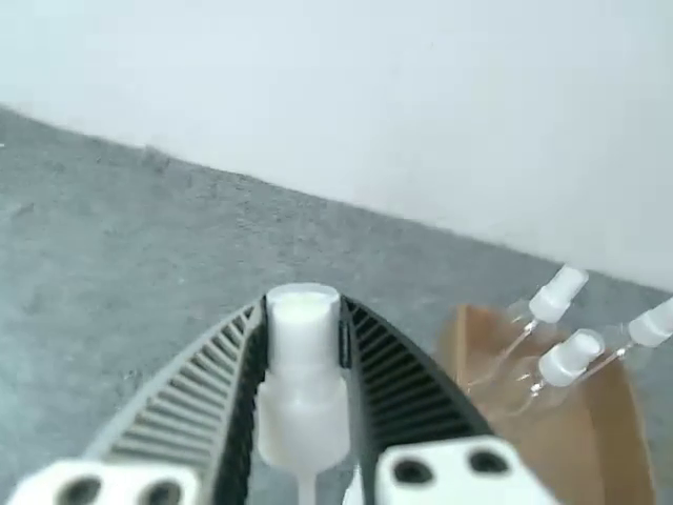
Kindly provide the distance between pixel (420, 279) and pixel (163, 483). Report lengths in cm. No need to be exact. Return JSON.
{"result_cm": 47}

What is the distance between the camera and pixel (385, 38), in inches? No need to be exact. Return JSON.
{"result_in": 18}

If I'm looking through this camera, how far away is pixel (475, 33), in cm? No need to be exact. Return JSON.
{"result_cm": 44}

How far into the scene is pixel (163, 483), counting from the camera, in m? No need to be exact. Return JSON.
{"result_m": 0.07}

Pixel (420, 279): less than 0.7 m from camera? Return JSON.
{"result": true}

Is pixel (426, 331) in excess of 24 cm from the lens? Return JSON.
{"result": true}

